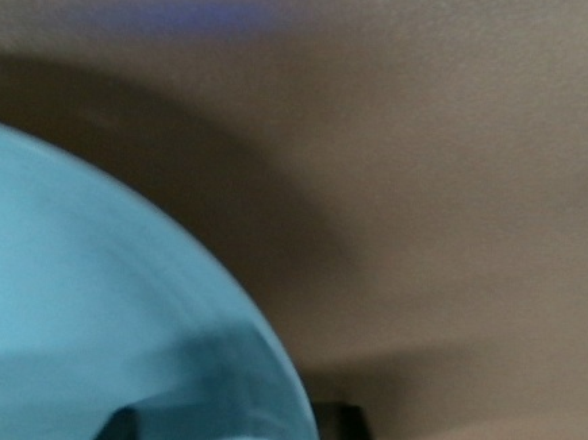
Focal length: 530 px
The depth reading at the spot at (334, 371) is 14.8 cm.
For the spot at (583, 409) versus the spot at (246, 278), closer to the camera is the spot at (246, 278).
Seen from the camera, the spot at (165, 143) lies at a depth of 12.2 cm.
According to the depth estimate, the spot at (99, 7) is 11.0 cm from the camera.
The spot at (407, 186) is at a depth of 12.8 cm.
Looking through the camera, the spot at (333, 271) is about 13.6 cm away.
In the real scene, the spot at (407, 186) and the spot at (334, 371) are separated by 5.7 cm, point to point.
